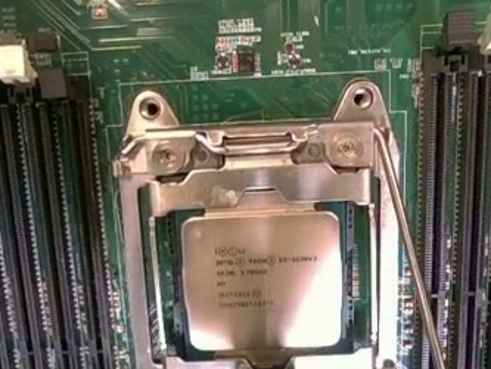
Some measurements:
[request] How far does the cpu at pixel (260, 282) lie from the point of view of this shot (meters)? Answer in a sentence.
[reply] Relative to the camera, the cpu at pixel (260, 282) sits at a depth of 0.158 m.
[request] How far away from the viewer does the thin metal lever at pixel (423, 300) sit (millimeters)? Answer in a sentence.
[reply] The camera sees the thin metal lever at pixel (423, 300) at a depth of 163 mm.
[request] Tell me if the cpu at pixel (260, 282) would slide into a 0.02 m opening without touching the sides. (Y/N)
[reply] N
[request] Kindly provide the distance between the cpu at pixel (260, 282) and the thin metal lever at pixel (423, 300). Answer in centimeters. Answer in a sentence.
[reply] A string stretched from the cpu at pixel (260, 282) to the thin metal lever at pixel (423, 300) would measure 4.7 cm.
